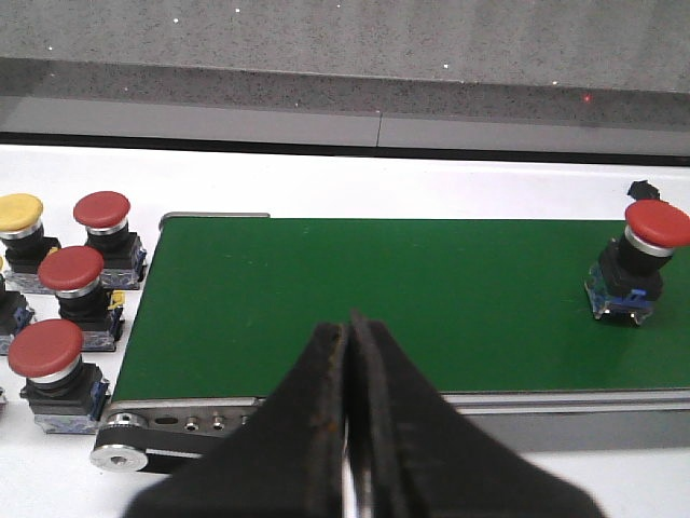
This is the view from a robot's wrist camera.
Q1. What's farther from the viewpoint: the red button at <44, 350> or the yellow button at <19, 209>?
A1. the yellow button

